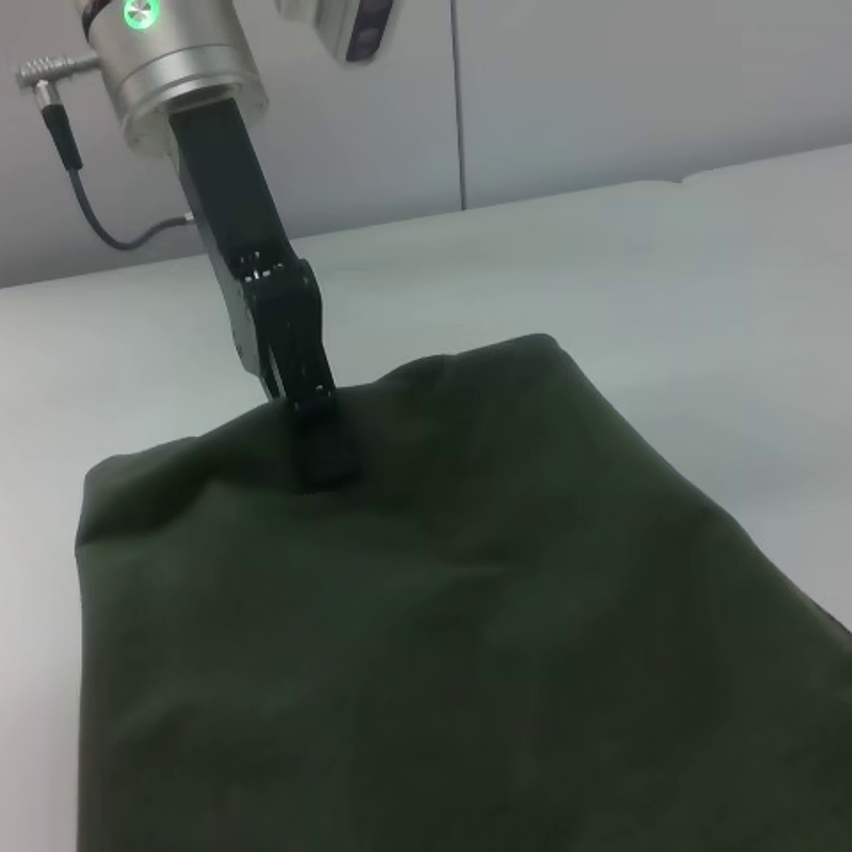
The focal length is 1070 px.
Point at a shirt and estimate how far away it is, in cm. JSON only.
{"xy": [455, 622], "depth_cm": 36.3}
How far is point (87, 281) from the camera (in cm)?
72.1
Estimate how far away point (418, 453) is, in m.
0.450
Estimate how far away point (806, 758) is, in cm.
30.6
